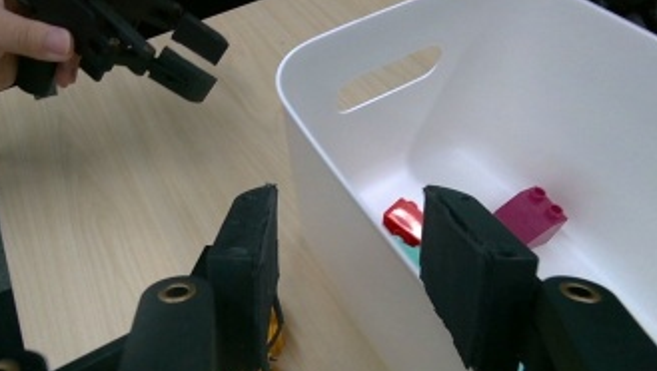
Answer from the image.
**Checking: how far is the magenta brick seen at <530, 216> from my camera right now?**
0.296m or so.

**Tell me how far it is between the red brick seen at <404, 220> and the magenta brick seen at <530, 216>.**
Close to 0.087m.

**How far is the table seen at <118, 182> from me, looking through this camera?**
Approximately 0.356m.

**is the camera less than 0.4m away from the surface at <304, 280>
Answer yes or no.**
Yes

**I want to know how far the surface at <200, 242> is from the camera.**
The surface at <200, 242> sits about 0.322m away.

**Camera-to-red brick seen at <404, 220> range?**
It's roughly 0.285m from the lens.

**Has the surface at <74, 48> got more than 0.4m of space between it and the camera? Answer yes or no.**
No

